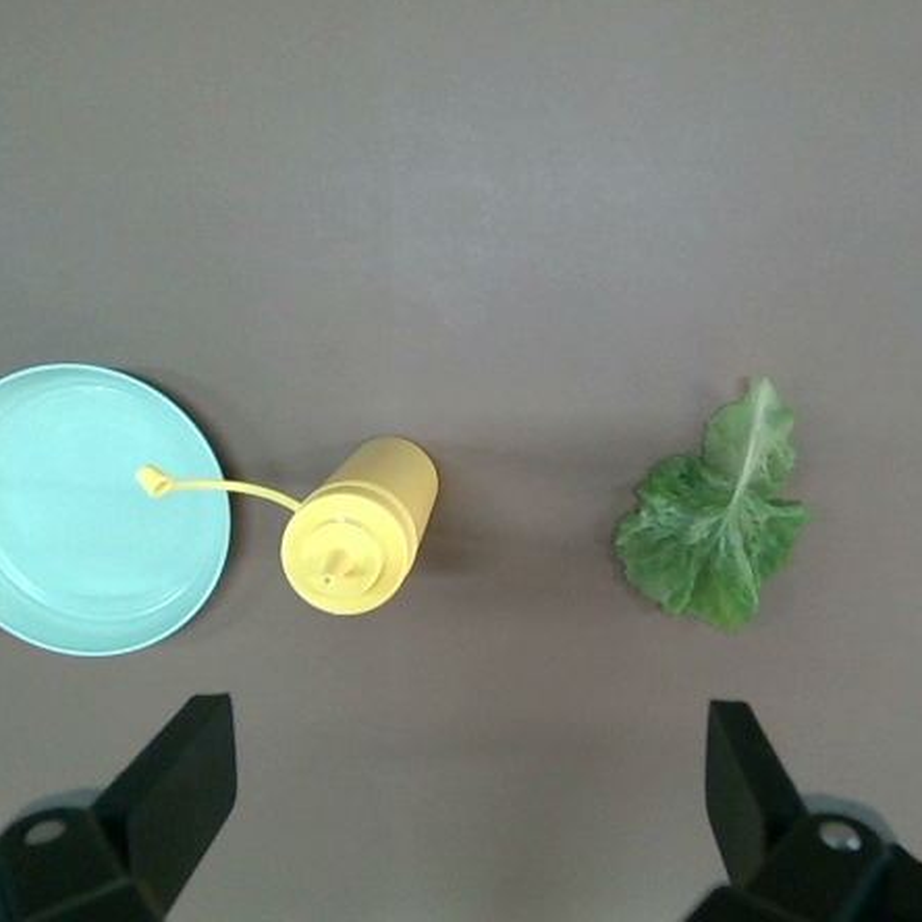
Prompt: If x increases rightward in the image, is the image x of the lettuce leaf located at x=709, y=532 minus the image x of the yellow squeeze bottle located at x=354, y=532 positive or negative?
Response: positive

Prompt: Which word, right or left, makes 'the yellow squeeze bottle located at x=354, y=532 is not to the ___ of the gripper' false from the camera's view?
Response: left

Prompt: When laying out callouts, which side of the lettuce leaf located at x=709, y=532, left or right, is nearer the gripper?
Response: left

